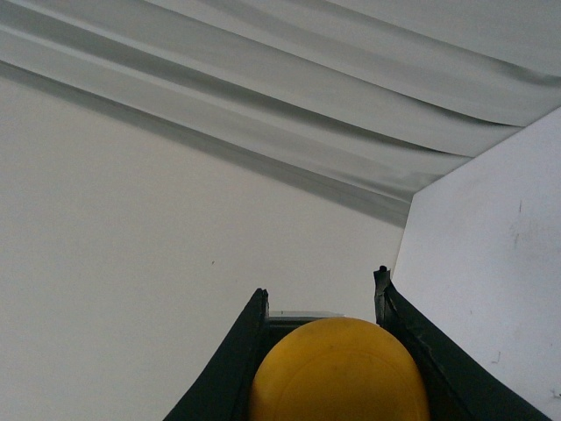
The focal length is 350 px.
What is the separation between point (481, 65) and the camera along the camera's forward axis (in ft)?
1.398

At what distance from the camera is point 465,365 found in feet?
0.217

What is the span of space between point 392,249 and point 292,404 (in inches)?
33.62

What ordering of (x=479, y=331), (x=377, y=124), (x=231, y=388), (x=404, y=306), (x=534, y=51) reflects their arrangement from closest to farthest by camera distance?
1. (x=231, y=388)
2. (x=404, y=306)
3. (x=534, y=51)
4. (x=479, y=331)
5. (x=377, y=124)

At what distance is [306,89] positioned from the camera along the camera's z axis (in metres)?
0.561

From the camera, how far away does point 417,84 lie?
19.12 inches

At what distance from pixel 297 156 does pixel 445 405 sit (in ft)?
2.579

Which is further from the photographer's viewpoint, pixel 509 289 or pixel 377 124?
pixel 377 124

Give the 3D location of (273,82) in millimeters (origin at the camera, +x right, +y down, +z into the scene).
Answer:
(-12, -214, 566)

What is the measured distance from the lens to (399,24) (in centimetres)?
39.3

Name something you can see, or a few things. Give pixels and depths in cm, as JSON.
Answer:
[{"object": "yellow cap", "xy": [341, 373], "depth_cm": 6.6}]

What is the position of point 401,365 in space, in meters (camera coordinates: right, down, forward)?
(0.025, 0.031, 0.070)

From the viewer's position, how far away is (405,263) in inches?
31.47

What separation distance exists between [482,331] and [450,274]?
0.139 metres

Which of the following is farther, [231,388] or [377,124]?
[377,124]

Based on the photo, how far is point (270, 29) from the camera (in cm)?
45.7

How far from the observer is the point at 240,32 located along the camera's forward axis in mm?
477

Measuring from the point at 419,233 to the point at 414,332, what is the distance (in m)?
0.758
